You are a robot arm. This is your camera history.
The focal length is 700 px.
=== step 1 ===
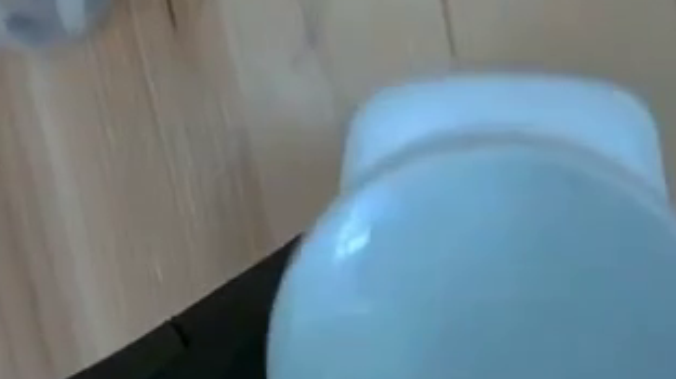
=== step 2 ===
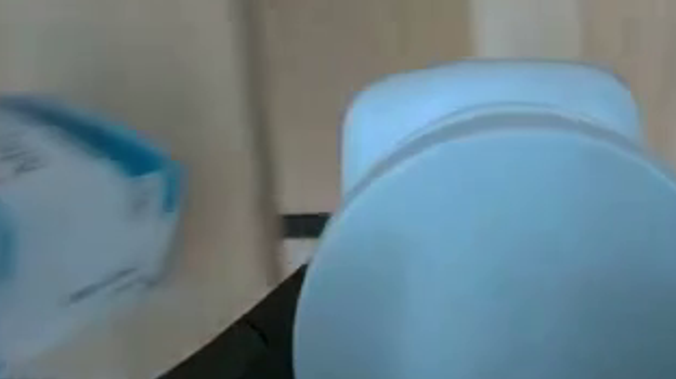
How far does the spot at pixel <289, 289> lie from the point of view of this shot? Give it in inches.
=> 3.3 inches
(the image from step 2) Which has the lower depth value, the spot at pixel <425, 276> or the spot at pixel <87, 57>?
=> the spot at pixel <425, 276>
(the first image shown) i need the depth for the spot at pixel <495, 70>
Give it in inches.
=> 5.2 inches
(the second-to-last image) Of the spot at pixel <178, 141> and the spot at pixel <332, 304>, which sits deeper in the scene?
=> the spot at pixel <178, 141>
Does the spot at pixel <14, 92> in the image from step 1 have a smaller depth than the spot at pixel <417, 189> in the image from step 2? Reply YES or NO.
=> NO
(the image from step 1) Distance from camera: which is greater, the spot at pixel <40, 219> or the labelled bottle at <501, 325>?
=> the spot at pixel <40, 219>
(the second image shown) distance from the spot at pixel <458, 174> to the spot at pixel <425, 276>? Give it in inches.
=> 0.4 inches
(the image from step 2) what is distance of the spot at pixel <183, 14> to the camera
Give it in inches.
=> 5.9 inches
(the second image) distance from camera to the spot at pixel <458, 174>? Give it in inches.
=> 2.5 inches
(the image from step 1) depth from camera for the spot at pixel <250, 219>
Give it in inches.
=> 5.8 inches
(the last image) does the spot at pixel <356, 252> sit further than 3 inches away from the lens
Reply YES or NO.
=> NO
